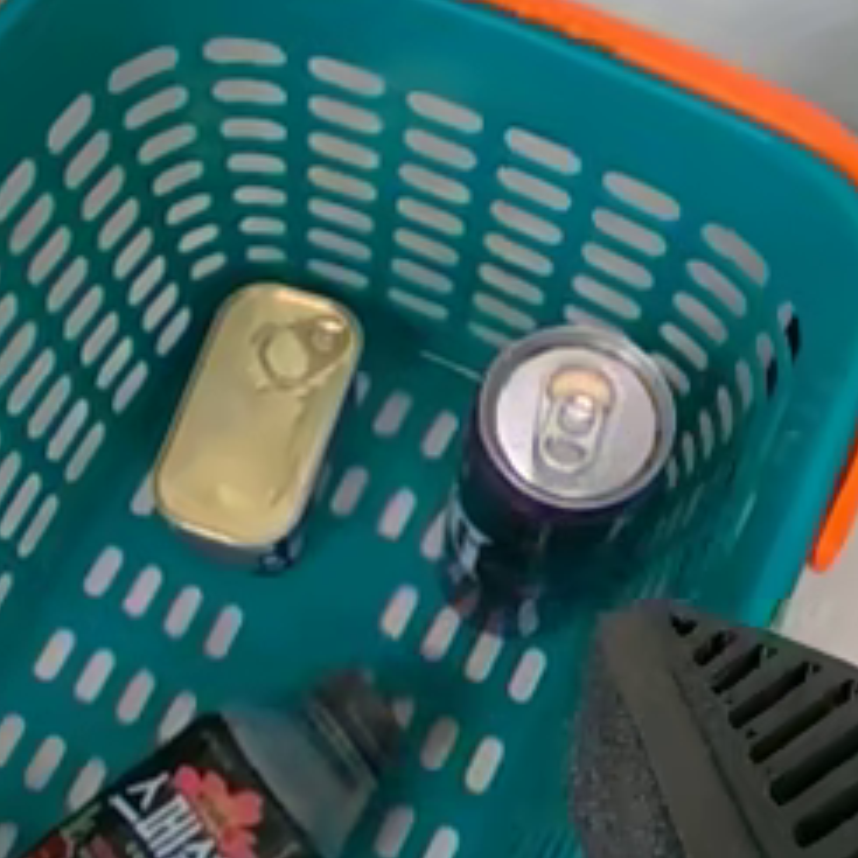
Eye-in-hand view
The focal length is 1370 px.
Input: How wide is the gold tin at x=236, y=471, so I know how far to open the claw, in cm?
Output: 5.5 cm
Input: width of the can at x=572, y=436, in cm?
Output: 5.1 cm
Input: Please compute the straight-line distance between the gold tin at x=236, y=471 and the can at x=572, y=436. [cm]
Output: 14.8 cm
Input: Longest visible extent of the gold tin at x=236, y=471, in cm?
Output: 10.4 cm
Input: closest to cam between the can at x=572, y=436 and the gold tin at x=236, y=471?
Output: The can
